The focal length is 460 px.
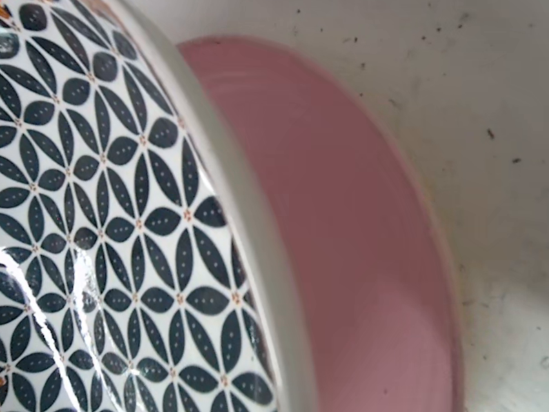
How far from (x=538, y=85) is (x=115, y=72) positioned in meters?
0.133

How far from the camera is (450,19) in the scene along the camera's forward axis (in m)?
0.159

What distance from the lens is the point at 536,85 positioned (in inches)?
5.70

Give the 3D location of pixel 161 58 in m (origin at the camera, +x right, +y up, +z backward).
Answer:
(-0.019, 0.024, -0.081)

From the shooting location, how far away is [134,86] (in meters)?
0.137

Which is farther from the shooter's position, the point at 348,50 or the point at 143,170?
the point at 348,50

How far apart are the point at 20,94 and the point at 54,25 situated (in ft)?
0.127

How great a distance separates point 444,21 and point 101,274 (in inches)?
5.96

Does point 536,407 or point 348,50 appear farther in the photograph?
point 348,50

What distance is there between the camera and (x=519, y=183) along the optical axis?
149mm

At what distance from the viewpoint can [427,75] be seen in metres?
0.165

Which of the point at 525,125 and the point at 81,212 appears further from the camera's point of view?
the point at 81,212

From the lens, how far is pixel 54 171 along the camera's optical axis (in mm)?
179

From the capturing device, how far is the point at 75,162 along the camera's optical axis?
0.562 feet

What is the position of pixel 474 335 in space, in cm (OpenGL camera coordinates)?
(7.0, -4.2, -16.0)

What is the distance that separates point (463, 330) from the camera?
0.161m

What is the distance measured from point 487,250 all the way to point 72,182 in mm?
150
